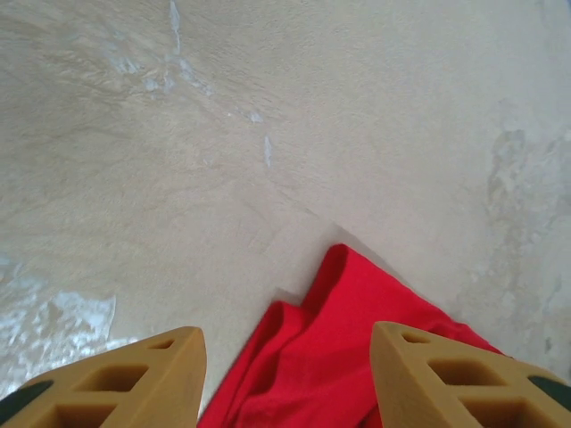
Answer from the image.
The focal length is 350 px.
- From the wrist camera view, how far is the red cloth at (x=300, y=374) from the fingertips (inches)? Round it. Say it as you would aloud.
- Four inches
